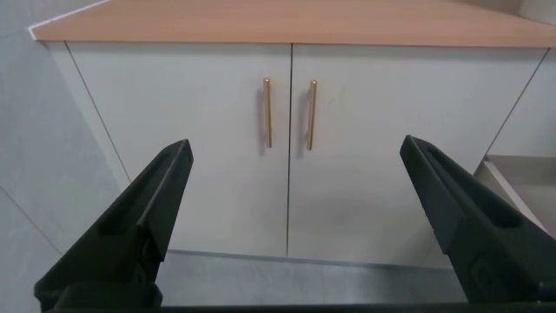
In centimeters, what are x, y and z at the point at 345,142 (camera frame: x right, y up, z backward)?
(13.6, 4.0, -56.2)

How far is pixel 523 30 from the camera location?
429mm

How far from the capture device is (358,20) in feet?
1.63

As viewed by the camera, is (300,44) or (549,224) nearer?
(300,44)

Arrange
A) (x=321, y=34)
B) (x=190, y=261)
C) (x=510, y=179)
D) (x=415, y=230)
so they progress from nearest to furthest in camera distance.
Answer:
(x=321, y=34)
(x=510, y=179)
(x=415, y=230)
(x=190, y=261)

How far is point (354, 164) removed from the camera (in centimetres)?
59.7

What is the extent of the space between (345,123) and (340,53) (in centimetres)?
13.5

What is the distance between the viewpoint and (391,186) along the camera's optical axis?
2.068 feet

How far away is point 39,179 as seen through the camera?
1.628 feet

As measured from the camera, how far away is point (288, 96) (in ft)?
1.66

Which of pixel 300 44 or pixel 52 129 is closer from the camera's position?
pixel 300 44

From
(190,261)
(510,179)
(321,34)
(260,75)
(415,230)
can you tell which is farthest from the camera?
(190,261)

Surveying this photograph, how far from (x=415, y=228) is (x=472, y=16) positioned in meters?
0.48

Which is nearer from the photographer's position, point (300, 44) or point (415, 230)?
point (300, 44)

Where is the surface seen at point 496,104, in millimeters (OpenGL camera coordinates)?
(381, 100, -482)

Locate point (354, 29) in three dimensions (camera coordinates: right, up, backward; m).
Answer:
(0.124, 0.211, -0.444)

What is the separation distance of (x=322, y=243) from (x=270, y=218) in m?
0.17

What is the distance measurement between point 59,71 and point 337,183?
1.945ft

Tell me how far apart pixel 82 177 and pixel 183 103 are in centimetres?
27.9

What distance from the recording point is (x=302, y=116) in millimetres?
531

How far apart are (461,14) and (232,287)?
0.92 meters

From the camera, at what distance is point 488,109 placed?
487 mm

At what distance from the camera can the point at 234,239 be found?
32.04 inches
